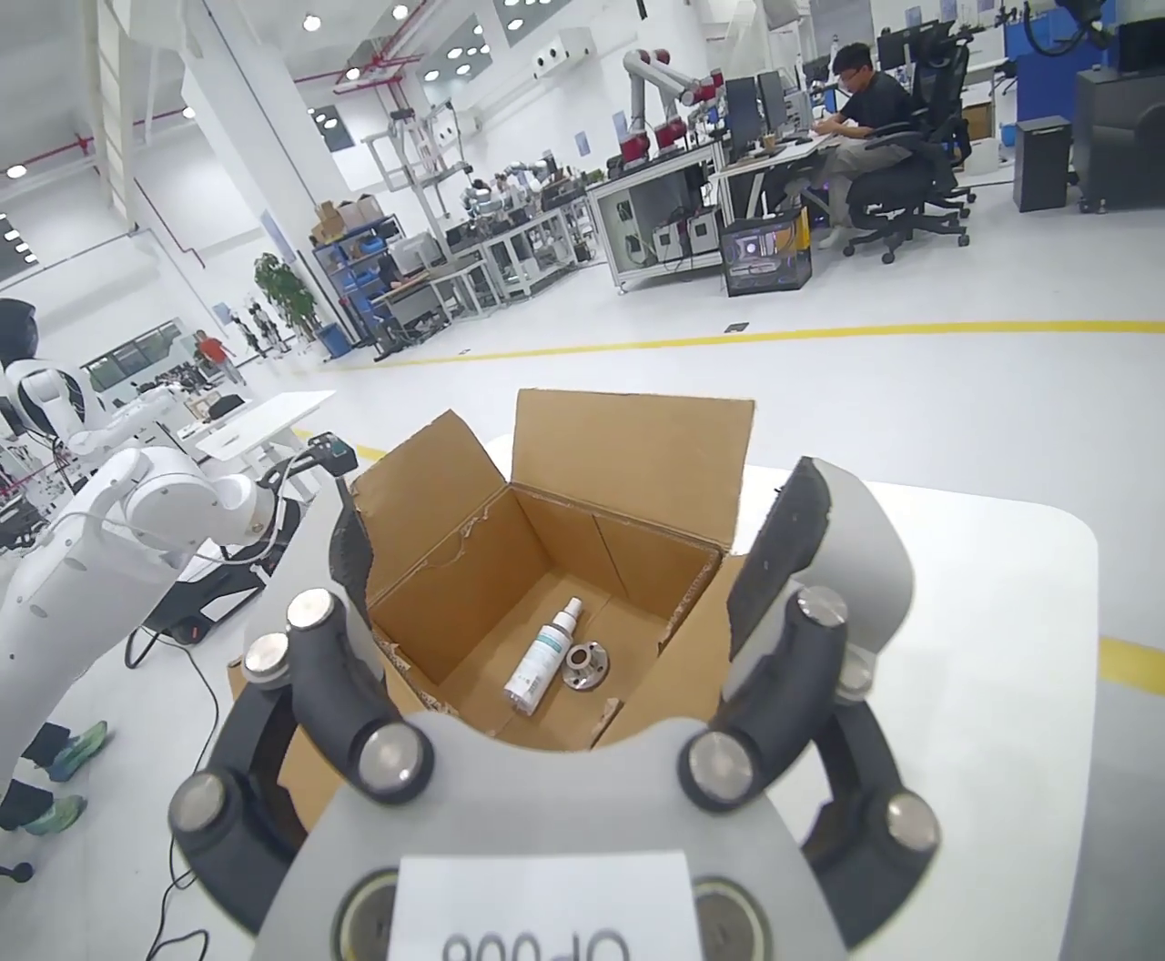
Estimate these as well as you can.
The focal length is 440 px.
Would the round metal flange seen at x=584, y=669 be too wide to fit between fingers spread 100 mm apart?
no
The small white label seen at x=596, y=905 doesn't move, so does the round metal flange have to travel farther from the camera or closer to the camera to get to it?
closer
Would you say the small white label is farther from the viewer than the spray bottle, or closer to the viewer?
closer
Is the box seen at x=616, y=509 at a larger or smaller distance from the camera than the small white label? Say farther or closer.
farther
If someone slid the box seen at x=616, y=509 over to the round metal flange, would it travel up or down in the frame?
down
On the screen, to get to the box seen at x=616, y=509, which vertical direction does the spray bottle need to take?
up
